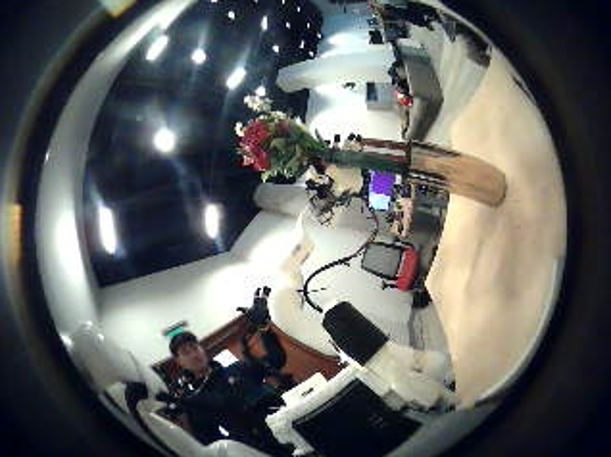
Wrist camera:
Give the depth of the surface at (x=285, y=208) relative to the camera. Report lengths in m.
About 3.53 m.
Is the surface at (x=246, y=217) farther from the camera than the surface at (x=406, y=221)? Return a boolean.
true
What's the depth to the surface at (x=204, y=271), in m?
I'd estimate 2.28 m.
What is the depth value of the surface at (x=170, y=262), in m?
Roughly 2.17 m.
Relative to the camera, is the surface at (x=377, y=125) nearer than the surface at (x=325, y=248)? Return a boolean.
false
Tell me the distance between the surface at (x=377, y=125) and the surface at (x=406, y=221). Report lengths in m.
Estimated: 3.26 m.
